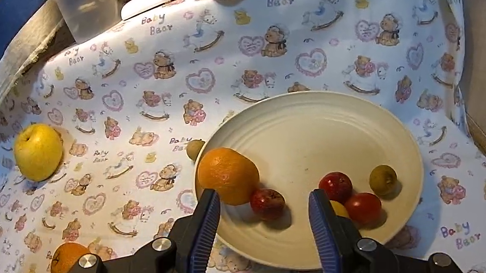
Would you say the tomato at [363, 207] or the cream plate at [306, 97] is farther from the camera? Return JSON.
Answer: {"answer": "cream plate"}
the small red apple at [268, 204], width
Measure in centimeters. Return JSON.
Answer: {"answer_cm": 2.6}
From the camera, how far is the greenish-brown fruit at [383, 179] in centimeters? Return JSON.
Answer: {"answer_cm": 18.4}
